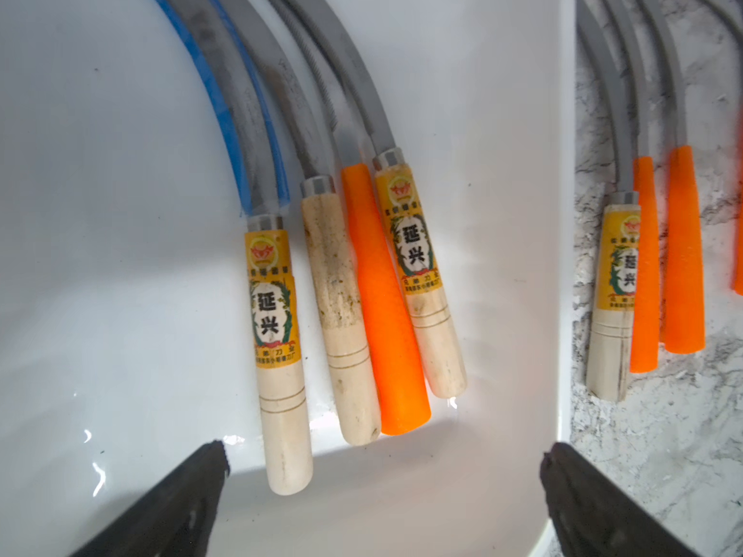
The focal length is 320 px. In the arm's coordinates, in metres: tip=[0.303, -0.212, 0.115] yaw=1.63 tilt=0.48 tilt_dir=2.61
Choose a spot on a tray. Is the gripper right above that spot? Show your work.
Tray: at (62, 229)
Spot straight below the gripper: (336, 365)
Error right in the picture ≈ -0.123 m
Error up in the picture ≈ 0.066 m
Picture right, in the arm's axes = (cos(yaw), sin(yaw)) = (cos(1.63), sin(1.63)) = (-0.059, 0.998)
Picture up, in the arm's axes = (-sin(yaw), cos(yaw)) = (-0.998, -0.059)
Move = error right * picture right + error up * picture up = -0.123 * (-0.059, 0.998) + 0.066 * (-0.998, -0.059) = (-0.059, -0.127) m
Goal = tip + move = (0.303, -0.212) + (-0.059, -0.127) = (0.244, -0.339) m
Distance to move = sqrt((-0.059)^2 + (-0.127)^2) = 0.140 m
Lined up (within 0.02 m)? 0.140 >= 0.02, so no
